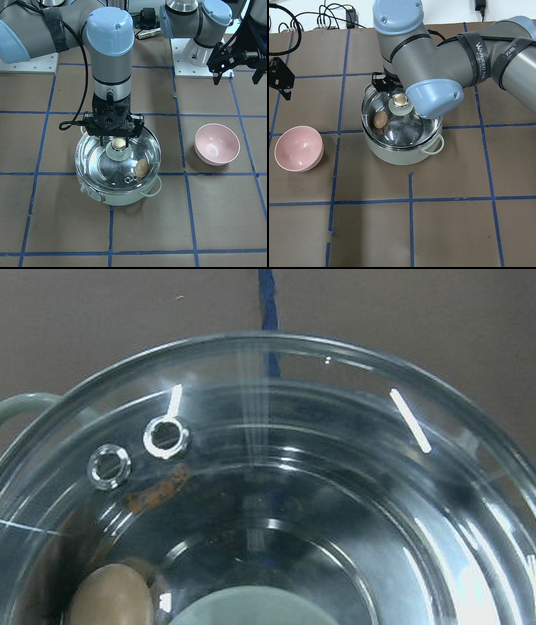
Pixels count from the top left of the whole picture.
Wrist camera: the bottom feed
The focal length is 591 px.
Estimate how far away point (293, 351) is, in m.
0.215
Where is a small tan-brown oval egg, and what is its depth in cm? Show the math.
Location: (109, 622)
Edge pixels: (67, 624), (153, 624)
Apparent size = 153 - 67 = 86 px
Actual size ≈ 4.0 cm
Depth = focal length * actual size / apparent size = 591 * 4.0 / 86 = 27.5 cm
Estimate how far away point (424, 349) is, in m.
0.354
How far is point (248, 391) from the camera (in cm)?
22.7
